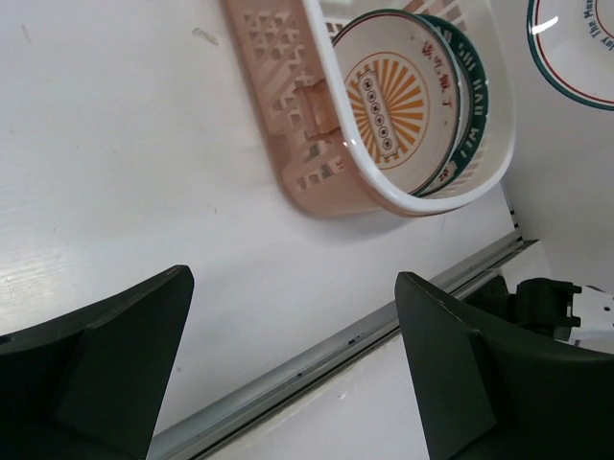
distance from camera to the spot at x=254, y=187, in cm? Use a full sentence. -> The distance between the lens and the spot at x=254, y=187 is 43.5 cm.
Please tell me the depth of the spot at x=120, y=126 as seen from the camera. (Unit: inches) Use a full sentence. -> The estimated depth of the spot at x=120, y=126 from the camera is 14.2 in.
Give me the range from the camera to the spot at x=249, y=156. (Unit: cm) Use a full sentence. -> The estimated depth of the spot at x=249, y=156 from the camera is 43.8 cm.
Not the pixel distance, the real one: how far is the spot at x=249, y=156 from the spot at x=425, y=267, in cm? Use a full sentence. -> Taking depth into account, the spot at x=249, y=156 and the spot at x=425, y=267 are 32.3 cm apart.
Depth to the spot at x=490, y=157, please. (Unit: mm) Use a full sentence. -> The camera sees the spot at x=490, y=157 at a depth of 467 mm.
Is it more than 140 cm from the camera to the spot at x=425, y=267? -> No
